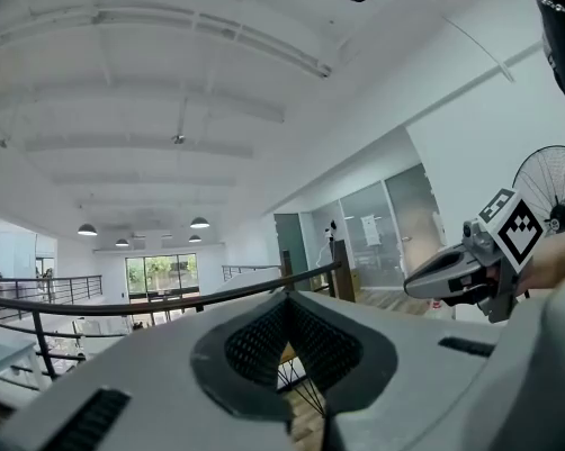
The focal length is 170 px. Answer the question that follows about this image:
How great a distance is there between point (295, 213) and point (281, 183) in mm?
2261

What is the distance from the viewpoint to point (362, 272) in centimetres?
411.2

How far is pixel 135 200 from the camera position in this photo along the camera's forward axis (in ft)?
15.585

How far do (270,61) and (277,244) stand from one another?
4.070 m

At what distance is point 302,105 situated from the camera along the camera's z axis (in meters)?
2.425

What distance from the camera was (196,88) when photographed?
2017 mm

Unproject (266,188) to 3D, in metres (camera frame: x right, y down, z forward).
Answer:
(-0.360, -0.816, 3.668)

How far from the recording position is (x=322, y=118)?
6.943ft

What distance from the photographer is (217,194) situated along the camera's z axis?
5932 millimetres

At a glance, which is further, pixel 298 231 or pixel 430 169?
pixel 298 231

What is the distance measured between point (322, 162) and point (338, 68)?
1365 mm

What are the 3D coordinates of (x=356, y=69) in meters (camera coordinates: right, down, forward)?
(0.903, -1.885, 1.483)

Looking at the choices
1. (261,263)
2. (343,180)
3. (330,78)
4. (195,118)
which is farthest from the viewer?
(261,263)

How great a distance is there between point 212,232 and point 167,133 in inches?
185.13

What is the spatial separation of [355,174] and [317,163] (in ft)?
5.383

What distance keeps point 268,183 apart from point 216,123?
5.433 feet

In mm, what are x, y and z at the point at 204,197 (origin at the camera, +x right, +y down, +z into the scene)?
(-2886, -1008, 5902)

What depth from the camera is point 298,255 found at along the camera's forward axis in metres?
5.054

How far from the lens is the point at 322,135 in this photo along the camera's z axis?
2164mm

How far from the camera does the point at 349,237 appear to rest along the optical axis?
4390mm

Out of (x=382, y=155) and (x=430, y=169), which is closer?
(x=430, y=169)

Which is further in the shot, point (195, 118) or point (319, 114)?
point (195, 118)

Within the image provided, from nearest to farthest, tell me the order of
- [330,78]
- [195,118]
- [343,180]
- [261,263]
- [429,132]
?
[429,132] → [330,78] → [195,118] → [343,180] → [261,263]
